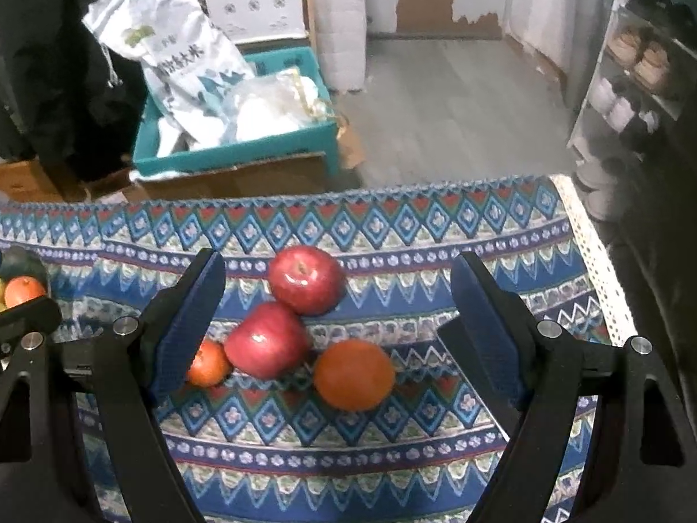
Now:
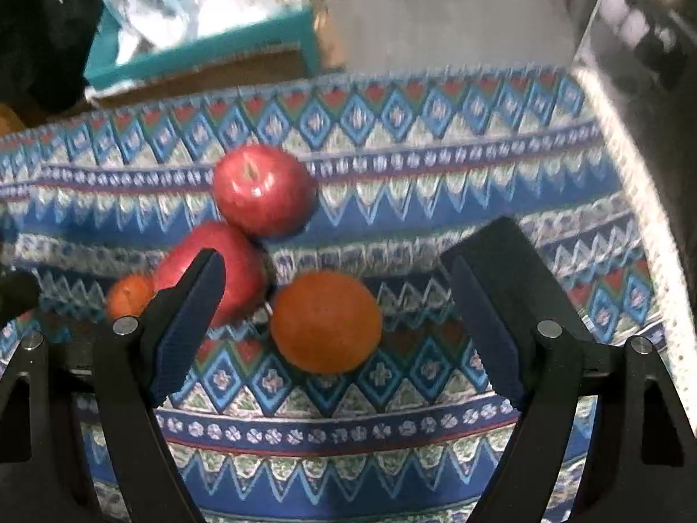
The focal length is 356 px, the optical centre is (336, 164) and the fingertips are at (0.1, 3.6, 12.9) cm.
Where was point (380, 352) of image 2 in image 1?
[392, 399]
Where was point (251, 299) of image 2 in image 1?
[293, 360]
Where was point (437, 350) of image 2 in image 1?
[434, 397]
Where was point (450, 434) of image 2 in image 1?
[445, 458]
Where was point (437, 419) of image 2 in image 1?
[435, 447]
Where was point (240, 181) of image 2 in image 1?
[292, 274]
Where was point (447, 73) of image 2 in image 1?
[446, 188]
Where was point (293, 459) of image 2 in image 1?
[325, 478]
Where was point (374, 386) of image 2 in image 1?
[387, 423]
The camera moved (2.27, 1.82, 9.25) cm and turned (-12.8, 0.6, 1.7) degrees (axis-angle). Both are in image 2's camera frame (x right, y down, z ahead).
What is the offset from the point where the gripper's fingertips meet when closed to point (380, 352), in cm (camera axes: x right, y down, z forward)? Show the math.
Match in image 1: (392, 399)
Lens distortion: too large to triangulate
Depth by eye ≈ 21.7 cm
Right of the camera ≈ 3.0 cm
Down from the camera ≈ 12.9 cm
From the fingertips = (right, down, depth) - fingertips = (3.0, 12.9, 21.7) - (0.1, 3.6, 12.9) = (2.9, 9.3, 8.8) cm
Between the fingers? no
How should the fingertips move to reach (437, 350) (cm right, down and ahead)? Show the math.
Match in image 1: (434, 397)
Lens distortion: too large to triangulate
Depth by eye ≈ 21.4 cm
Right of the camera ≈ 6.9 cm
Down from the camera ≈ 12.8 cm
From the fingertips = (right, down, depth) - fingertips = (6.9, 12.8, 21.4) - (0.1, 3.6, 12.9) = (6.8, 9.2, 8.5) cm
Between the fingers? no
